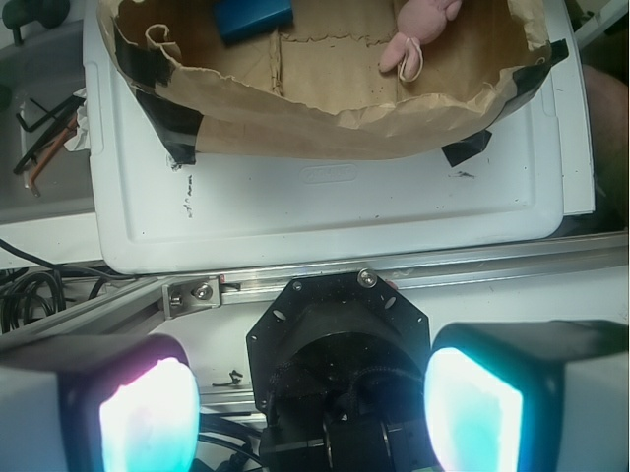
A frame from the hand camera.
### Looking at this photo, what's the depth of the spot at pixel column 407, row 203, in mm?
291 millimeters

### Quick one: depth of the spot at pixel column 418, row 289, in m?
0.29 meters

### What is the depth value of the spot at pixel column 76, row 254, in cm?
30 centimeters

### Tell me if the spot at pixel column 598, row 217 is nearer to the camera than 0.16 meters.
Nope

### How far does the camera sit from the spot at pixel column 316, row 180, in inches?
12 inches

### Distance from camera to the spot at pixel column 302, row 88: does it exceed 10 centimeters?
Yep

